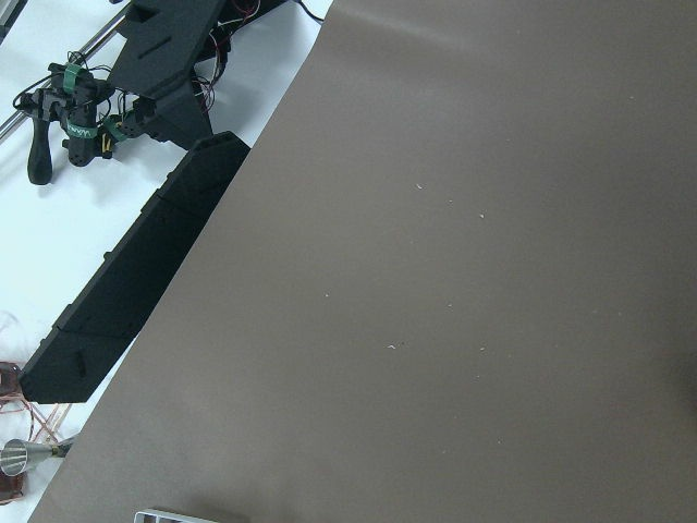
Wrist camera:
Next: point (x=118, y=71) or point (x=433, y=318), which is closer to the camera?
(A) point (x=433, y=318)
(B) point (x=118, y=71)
(A) point (x=433, y=318)

